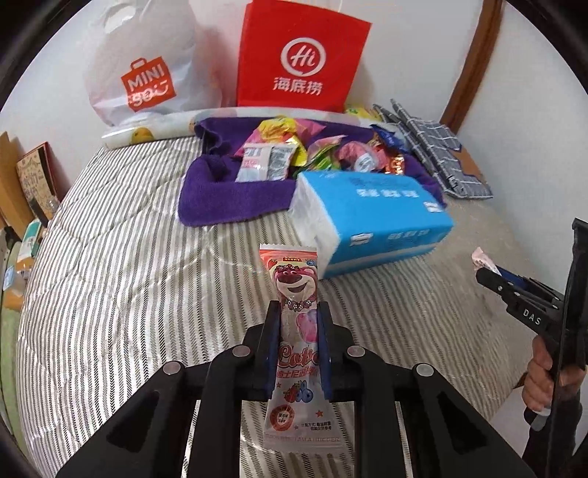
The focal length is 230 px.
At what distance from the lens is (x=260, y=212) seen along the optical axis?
0.222 meters

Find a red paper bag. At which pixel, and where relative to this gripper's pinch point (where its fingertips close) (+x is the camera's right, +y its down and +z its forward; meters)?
(300,55), offset (0.004, -0.397, 0.174)

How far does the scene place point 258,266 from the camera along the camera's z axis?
0.194 m

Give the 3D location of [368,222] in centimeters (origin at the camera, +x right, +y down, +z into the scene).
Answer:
(5.3, -2.2, 16.7)

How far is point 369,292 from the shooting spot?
194 mm

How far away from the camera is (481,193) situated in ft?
1.339

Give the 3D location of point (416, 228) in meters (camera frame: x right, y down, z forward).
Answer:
(0.105, -0.020, 0.182)

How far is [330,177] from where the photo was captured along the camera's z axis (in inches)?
7.70

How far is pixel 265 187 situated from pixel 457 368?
259 mm

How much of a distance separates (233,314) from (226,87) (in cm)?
49.6

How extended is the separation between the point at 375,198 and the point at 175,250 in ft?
0.609

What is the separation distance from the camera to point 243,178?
24.3 cm

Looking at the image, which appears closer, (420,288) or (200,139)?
(420,288)

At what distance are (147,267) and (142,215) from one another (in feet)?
0.244

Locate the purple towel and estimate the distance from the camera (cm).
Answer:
[228,198], 20.2 cm

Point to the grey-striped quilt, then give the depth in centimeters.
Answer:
(128,258), 16.9 centimeters

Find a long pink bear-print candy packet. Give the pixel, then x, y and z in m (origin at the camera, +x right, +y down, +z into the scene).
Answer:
[295, 330], at (-0.001, 0.040, 0.108)

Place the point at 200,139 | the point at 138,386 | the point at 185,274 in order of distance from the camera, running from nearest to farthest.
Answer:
the point at 138,386, the point at 185,274, the point at 200,139

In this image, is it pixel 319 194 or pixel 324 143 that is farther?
pixel 324 143

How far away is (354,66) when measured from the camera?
333mm

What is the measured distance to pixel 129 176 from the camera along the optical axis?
0.795 ft
